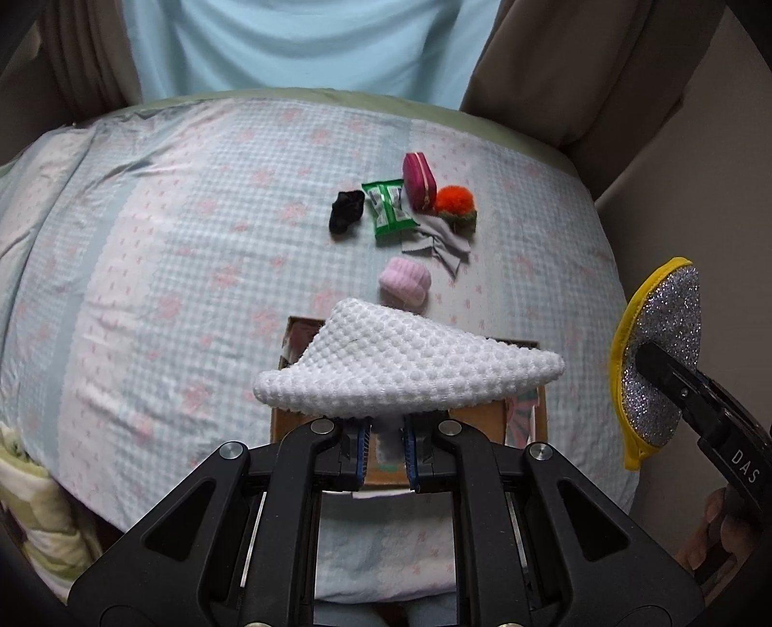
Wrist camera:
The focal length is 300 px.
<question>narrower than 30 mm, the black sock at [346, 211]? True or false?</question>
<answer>false</answer>
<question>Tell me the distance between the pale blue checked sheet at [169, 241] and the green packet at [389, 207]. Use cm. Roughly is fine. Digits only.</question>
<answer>39</answer>
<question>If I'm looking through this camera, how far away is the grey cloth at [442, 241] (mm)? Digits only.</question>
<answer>500</answer>
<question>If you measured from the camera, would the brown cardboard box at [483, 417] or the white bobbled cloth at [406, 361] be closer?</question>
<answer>white bobbled cloth</answer>
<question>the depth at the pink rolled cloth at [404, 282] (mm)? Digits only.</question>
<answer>417</answer>
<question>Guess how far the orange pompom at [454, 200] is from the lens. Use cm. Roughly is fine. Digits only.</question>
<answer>48</answer>
